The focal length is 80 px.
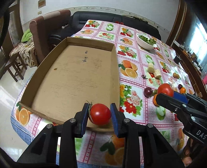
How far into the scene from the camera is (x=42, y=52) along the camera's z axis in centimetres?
100.6

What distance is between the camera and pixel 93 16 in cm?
106.2

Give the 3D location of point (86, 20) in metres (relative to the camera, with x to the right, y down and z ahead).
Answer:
(-0.247, -1.206, 1.126)

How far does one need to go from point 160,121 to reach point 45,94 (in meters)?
0.32

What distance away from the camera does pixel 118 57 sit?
29.6 cm

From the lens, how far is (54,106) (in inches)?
6.05

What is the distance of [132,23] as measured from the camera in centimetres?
104.6

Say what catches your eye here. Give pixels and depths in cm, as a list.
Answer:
- empty cardboard tray [72, 80]: 19.9 cm
- red tomato [100, 114]: 10.0 cm

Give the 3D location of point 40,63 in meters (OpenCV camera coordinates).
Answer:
(-1.160, -0.422, 1.195)

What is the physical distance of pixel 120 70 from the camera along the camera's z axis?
25.4 cm

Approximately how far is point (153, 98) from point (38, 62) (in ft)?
5.64

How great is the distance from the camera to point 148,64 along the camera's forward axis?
0.27 m

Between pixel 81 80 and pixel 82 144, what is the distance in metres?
0.15

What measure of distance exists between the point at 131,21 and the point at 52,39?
4.587ft

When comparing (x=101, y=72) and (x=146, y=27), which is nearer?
(x=101, y=72)

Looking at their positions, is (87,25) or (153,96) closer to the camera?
(153,96)

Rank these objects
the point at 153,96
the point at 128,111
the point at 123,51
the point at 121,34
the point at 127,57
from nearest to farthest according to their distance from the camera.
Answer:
the point at 128,111 < the point at 153,96 < the point at 127,57 < the point at 123,51 < the point at 121,34

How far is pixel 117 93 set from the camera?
0.523 ft
